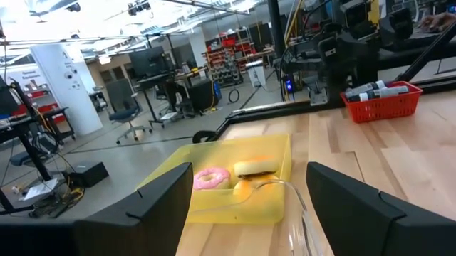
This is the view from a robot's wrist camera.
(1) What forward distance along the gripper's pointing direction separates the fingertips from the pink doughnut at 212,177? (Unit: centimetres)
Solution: ~30.1 cm
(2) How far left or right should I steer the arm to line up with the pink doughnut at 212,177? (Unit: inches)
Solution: 1.8 in to the left
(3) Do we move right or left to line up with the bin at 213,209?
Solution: left
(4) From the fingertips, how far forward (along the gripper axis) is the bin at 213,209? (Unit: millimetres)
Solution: ~194 mm
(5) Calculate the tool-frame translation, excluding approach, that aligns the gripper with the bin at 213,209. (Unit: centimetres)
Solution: 3.6 cm to the left / 17.9 cm down
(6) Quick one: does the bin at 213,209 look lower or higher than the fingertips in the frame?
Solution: lower
